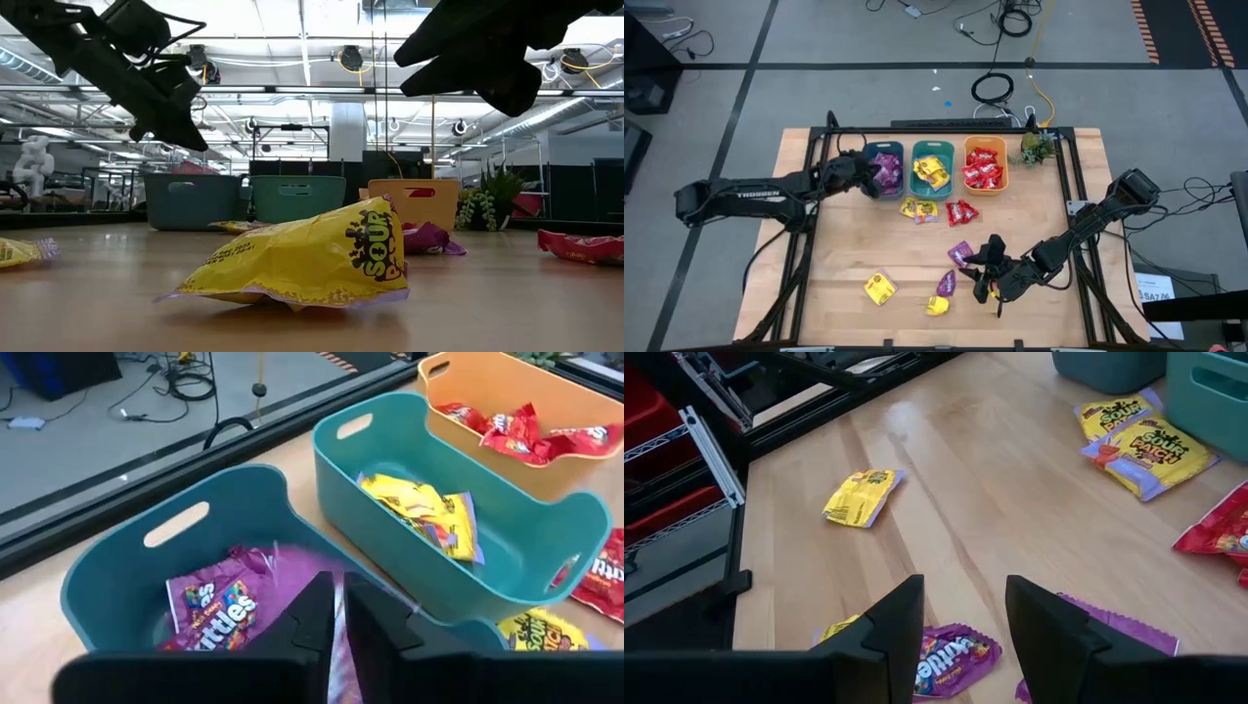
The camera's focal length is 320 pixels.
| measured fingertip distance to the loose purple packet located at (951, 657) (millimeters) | 120 |
